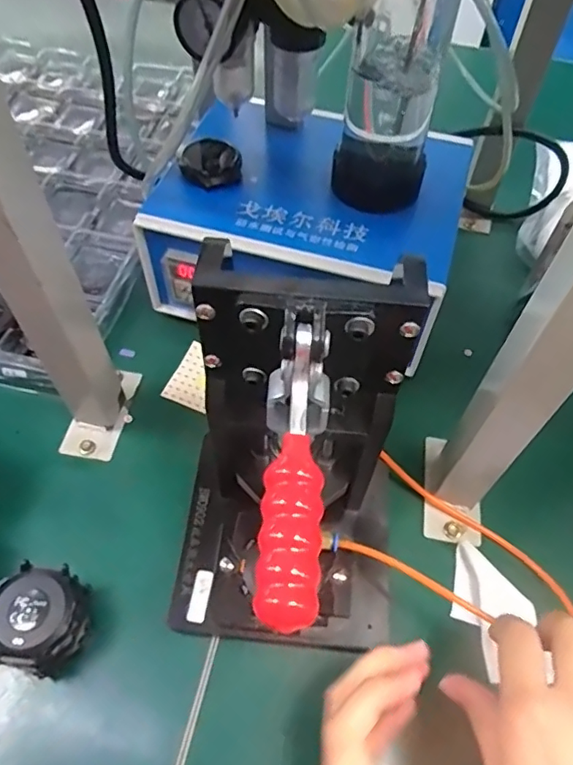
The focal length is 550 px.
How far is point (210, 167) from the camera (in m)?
0.418
